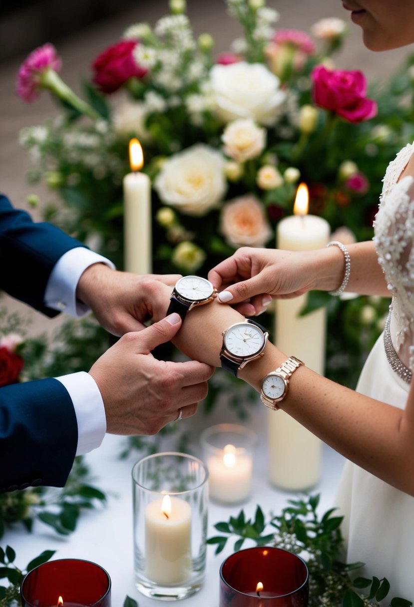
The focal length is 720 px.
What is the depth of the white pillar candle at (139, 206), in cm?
129.6
